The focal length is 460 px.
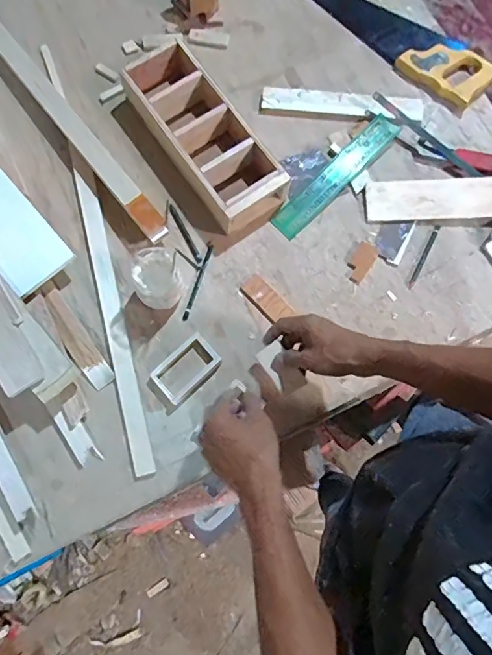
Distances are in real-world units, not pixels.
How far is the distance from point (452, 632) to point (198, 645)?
4.154 ft

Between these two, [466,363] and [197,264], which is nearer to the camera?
[466,363]

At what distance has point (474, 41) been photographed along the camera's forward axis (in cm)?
152.9

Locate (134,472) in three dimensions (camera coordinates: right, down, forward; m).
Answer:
(-0.150, 0.195, 0.615)

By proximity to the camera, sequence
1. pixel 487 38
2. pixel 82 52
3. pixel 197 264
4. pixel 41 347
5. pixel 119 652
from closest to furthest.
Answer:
pixel 41 347, pixel 197 264, pixel 82 52, pixel 119 652, pixel 487 38

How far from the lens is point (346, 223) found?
28.07 inches

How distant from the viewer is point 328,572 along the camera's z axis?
0.505 meters

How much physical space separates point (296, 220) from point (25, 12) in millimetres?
586

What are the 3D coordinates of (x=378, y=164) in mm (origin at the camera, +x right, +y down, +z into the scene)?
(224, -275, 771)

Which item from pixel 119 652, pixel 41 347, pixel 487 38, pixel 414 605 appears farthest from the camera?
pixel 487 38

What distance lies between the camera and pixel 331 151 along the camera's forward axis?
73.3 centimetres

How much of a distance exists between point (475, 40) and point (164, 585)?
1.962m

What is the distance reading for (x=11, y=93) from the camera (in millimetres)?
744

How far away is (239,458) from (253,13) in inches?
29.40

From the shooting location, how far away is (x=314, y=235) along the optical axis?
70.4 cm

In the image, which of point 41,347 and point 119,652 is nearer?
point 41,347

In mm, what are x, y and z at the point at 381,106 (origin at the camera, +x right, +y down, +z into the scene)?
(217, -355, 735)

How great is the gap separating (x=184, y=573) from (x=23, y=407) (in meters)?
0.872

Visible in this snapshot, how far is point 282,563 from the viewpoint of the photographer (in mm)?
410

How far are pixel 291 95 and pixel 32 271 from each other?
0.490m

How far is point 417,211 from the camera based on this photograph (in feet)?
2.339

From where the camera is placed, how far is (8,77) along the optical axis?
747mm
